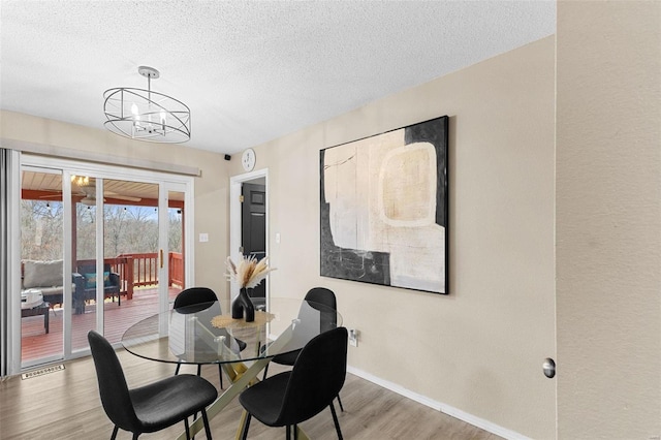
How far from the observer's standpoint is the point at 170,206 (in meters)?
3.99

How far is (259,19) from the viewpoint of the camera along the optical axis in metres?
1.68

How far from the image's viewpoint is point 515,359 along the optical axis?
191cm

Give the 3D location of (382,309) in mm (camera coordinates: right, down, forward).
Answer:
(454, 777, 2635)

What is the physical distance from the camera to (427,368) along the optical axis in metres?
2.32

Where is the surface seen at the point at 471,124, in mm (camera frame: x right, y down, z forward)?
(994, -674, 2135)

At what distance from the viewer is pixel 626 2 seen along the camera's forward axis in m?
0.50

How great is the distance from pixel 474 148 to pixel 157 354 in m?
2.39

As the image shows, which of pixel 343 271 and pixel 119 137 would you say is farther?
pixel 119 137

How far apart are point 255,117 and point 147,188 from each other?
72.0 inches

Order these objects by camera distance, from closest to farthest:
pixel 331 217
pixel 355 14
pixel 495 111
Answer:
pixel 355 14
pixel 495 111
pixel 331 217

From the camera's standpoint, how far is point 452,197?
221 cm

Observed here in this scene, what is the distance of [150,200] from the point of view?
3830 mm

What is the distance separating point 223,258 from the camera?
4.45 meters

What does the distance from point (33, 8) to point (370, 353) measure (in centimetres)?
321

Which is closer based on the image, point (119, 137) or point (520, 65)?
point (520, 65)

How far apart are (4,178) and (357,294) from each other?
3463mm

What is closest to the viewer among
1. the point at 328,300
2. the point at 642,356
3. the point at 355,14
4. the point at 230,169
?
the point at 642,356

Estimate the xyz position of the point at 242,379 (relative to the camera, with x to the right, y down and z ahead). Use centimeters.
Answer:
(-54, 98, 187)

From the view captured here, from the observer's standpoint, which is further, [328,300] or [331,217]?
[331,217]

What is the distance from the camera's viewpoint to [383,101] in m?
2.66

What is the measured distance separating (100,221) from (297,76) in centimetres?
284

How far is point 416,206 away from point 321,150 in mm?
1287
